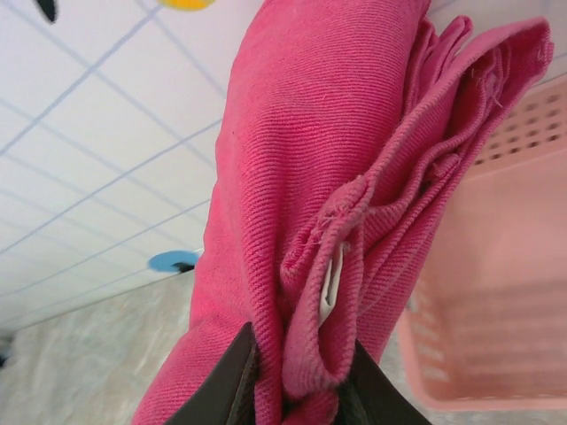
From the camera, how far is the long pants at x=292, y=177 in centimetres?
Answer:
It's about 9.9 centimeters away.
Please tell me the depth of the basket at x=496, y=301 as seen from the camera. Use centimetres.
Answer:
Roughly 28.3 centimeters.
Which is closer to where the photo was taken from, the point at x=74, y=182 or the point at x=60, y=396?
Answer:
The point at x=74, y=182 is in front.
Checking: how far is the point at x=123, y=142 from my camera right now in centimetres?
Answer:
The depth is 29.7 centimeters.
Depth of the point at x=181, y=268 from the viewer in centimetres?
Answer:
Around 52.2 centimeters.
